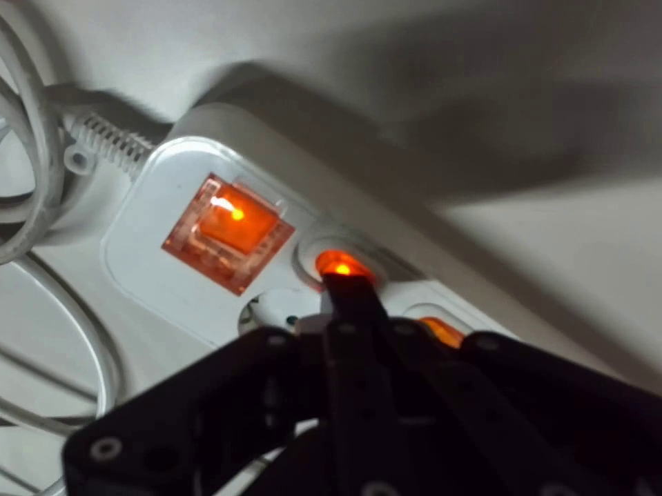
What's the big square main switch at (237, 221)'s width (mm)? Roughly 32 mm
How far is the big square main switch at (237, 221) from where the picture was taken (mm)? Roughly 164 mm
